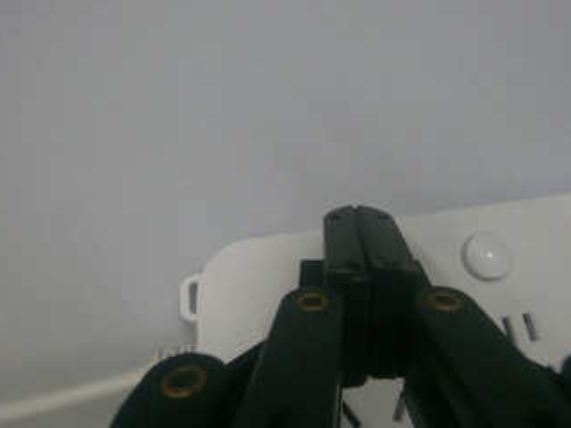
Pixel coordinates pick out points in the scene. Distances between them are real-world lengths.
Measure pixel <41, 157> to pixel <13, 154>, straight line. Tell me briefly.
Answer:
Around 0.013 m, point to point.
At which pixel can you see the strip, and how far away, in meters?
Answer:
<561, 268>, 0.110 m
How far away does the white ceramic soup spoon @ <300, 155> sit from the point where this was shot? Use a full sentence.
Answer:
I can't find the white ceramic soup spoon in this picture.
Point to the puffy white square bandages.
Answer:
I can't tell, because I don't see any puffy white square bandages.
